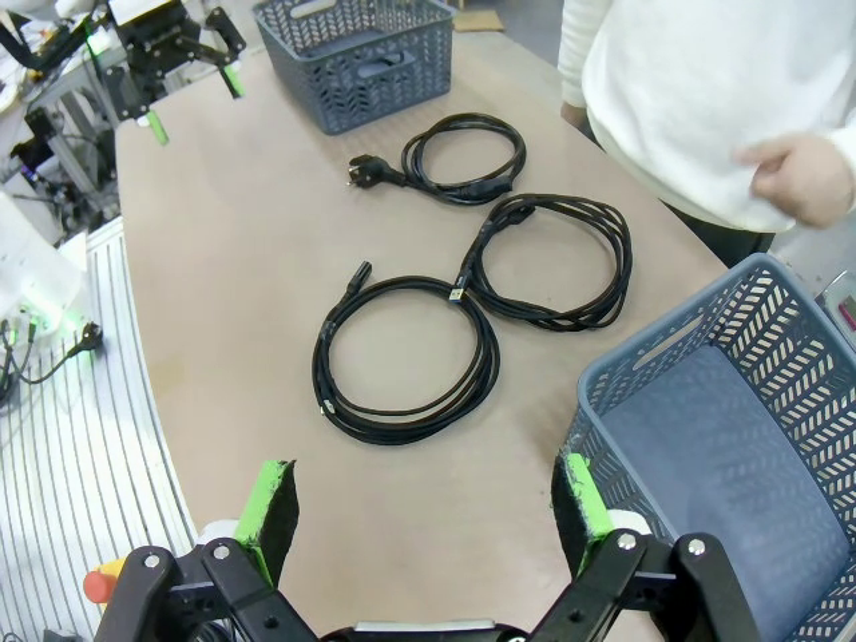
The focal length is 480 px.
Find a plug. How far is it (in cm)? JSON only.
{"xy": [367, 170], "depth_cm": 53.3}
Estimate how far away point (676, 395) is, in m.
0.397
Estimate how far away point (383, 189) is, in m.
0.553
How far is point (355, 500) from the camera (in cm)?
37.8
